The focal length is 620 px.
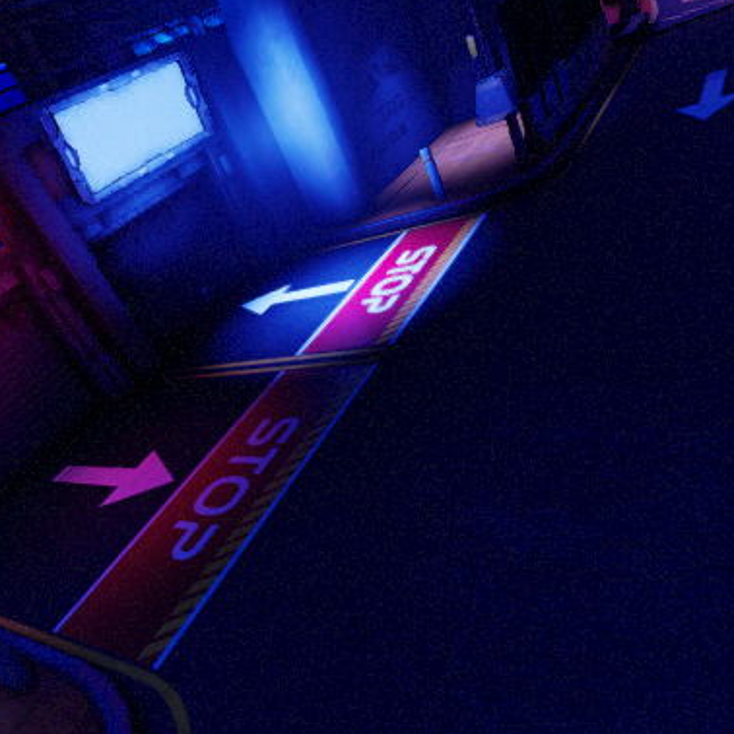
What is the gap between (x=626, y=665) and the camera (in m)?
3.85

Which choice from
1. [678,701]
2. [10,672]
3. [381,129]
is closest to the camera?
[678,701]

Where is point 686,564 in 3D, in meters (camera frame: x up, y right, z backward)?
(-1.36, 2.19, -4.27)

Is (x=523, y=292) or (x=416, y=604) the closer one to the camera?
(x=416, y=604)

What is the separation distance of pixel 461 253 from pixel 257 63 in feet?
20.5

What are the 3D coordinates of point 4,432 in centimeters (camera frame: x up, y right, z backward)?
(-111, -608, -1022)

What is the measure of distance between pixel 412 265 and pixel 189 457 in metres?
5.20

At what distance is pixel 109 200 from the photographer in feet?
37.6

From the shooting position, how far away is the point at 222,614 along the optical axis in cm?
564

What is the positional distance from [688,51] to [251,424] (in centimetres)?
1431

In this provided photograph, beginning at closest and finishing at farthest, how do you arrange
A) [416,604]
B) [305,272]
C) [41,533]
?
[416,604]
[41,533]
[305,272]

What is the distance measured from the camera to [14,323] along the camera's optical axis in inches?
414

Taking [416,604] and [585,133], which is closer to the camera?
[416,604]

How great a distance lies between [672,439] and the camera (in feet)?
17.3

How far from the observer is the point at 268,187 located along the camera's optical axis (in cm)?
1463

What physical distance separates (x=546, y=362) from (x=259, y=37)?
961cm

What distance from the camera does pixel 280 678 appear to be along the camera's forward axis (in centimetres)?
477

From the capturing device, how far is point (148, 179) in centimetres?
1219

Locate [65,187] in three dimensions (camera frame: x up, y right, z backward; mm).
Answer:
(3102, -5271, -10852)

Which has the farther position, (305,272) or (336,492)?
(305,272)

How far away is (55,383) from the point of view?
1100 centimetres

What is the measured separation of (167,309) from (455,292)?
664 cm

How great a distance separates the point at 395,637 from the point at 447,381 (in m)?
3.44
